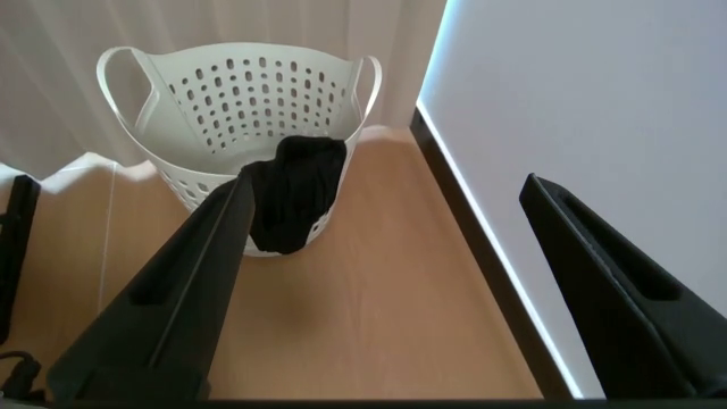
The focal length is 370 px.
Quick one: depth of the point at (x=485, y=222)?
82.4 centimetres

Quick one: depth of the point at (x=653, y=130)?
45.0 centimetres

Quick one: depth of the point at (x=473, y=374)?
73.1 centimetres

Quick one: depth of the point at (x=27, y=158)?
81.5 centimetres

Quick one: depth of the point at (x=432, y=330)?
77.7 centimetres

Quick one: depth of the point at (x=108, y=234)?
83.0 centimetres

